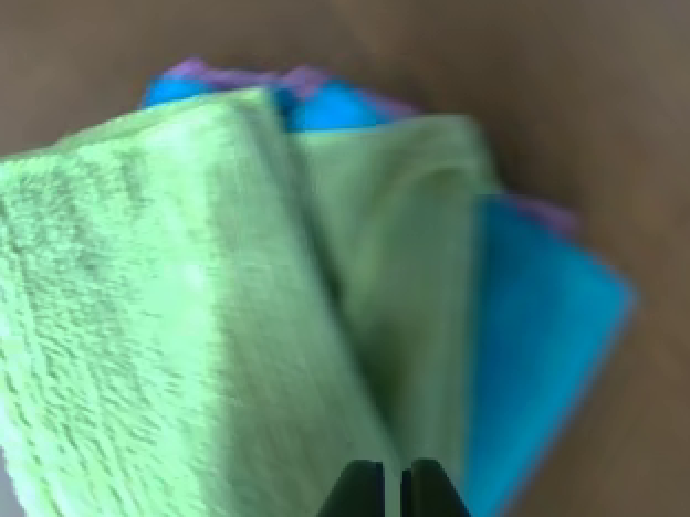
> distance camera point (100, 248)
approx. 6.7 in
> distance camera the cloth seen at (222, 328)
approx. 7.0 in
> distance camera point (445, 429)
approx. 8.3 in
